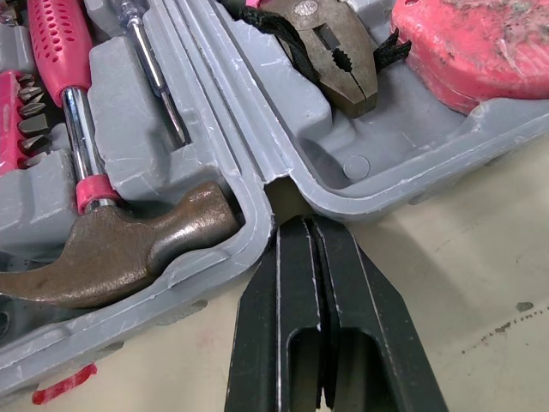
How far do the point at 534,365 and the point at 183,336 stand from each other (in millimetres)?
93

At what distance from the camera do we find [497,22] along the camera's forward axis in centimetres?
9.3

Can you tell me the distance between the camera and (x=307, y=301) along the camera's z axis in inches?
2.50

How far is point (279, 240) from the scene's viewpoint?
0.085 meters

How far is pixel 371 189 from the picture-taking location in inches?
3.39

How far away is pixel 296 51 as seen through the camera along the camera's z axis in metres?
0.099

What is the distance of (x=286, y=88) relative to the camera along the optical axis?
10.4cm

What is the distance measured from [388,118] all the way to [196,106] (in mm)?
61

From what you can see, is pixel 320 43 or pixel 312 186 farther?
pixel 320 43

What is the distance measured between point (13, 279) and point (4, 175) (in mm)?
38

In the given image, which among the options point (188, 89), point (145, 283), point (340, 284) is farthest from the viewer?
point (188, 89)

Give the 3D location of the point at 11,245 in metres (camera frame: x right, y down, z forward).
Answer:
(-0.082, 0.012, 0.103)

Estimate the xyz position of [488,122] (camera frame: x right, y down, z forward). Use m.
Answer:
(0.055, -0.022, 0.085)

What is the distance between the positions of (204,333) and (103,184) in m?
0.055

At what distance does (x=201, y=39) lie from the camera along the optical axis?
0.115 metres

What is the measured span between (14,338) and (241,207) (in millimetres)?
78

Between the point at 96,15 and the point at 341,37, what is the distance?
0.347 ft

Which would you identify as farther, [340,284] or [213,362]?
[213,362]

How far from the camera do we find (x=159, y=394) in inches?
3.78

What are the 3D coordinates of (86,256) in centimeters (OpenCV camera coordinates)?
(-5.2, 1.4, 9.1)

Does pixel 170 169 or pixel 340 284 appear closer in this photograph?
pixel 340 284

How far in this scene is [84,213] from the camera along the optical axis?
102mm

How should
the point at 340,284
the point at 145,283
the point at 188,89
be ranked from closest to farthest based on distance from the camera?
1. the point at 340,284
2. the point at 145,283
3. the point at 188,89
